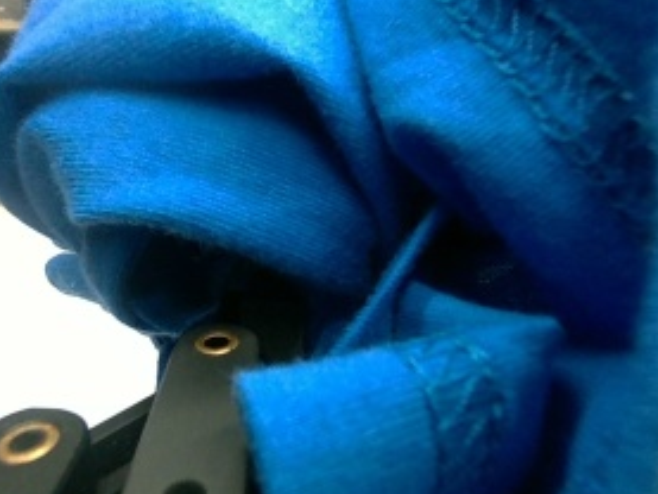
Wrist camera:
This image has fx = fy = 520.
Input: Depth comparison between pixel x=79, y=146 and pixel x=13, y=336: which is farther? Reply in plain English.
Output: That would be pixel x=13, y=336.
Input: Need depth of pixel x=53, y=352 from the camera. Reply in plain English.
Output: 11.2 in.
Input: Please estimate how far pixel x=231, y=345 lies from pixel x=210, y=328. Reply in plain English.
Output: approx 0.2 in
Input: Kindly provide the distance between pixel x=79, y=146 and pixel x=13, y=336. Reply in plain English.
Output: roughly 11.0 in
